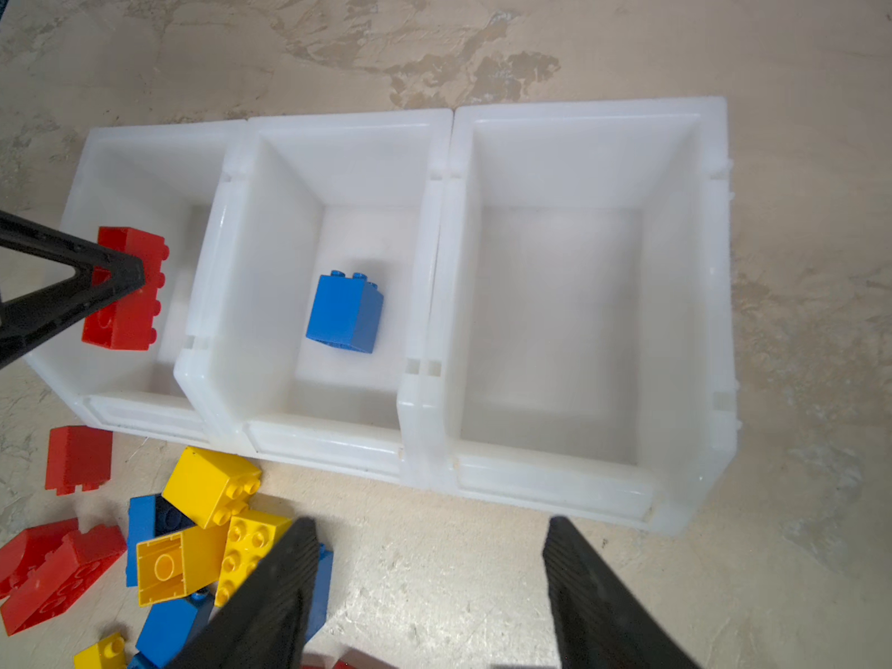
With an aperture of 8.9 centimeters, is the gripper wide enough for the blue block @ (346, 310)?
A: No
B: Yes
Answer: B
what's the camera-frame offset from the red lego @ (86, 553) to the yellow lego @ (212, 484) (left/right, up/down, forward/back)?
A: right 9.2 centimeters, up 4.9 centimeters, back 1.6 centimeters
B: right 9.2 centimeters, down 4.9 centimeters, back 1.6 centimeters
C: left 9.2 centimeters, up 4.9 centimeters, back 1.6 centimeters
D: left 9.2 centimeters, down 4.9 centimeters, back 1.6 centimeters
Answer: A
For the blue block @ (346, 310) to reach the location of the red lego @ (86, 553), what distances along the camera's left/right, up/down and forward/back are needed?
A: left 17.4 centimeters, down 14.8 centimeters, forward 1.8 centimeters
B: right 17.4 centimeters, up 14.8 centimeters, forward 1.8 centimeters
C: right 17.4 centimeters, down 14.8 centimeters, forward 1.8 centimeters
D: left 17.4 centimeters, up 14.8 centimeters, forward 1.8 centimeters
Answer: A
